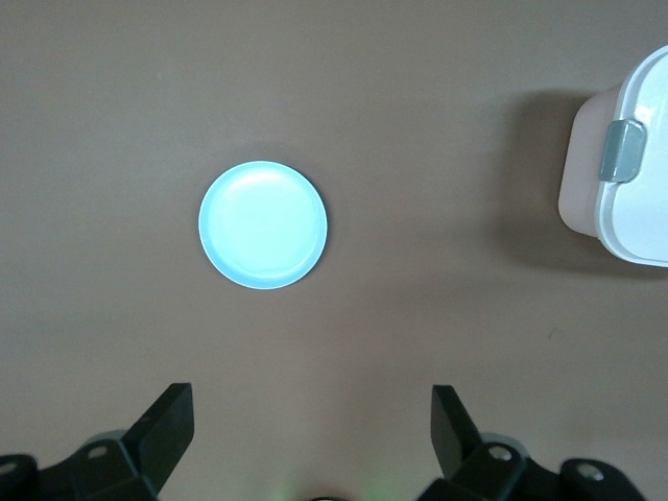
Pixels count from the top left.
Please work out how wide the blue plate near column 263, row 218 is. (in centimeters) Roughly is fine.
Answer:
19 cm
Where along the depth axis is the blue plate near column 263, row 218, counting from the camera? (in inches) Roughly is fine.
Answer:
23 in
